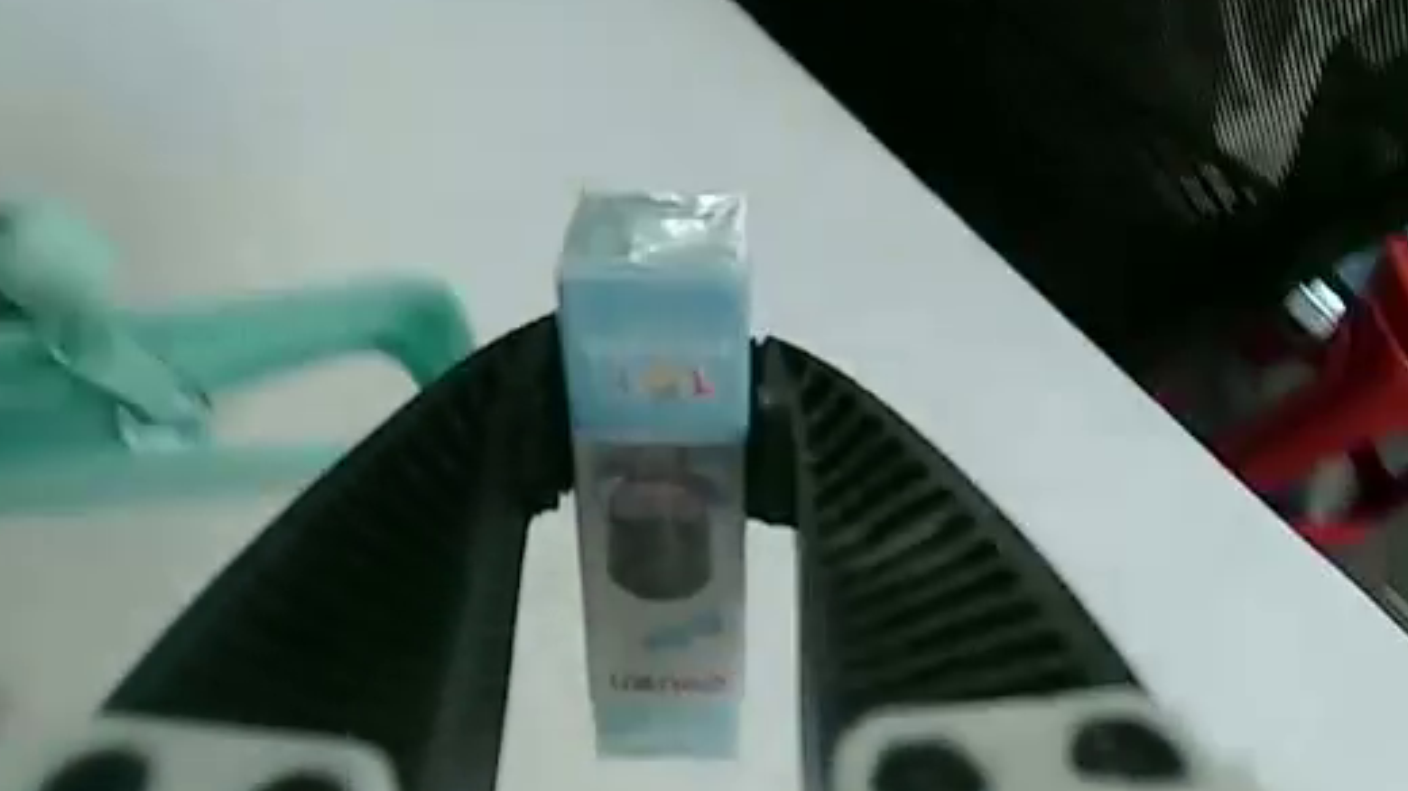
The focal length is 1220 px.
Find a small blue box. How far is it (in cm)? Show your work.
Pixel: (659, 518)
Edges: (575, 475), (745, 475)
Apparent size = 745 − 575 = 170 px
Real size ≈ 1.9 cm
Depth = focal length × real size ÷ apparent size = 1220 × 1.9 ÷ 170 = 13.6 cm
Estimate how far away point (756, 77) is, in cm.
53.8
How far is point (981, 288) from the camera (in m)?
0.525
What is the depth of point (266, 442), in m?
0.375
